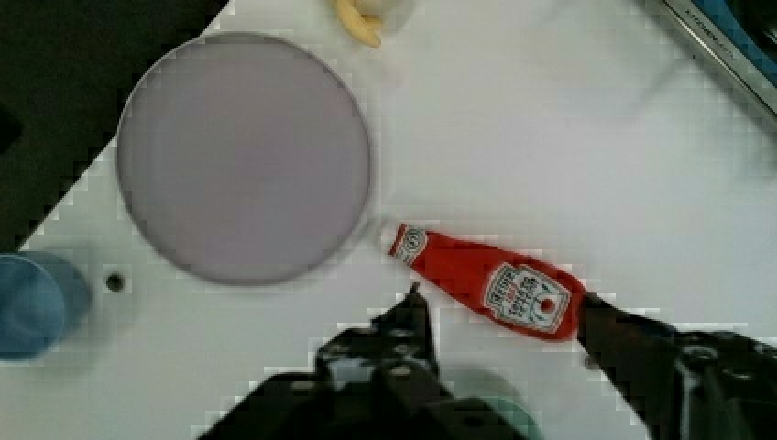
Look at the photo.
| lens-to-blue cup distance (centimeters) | 54.0 |
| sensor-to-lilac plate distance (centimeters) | 55.1 |
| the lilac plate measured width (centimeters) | 23.4 |
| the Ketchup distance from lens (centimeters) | 52.9 |
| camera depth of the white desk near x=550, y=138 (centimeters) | 56.8 |
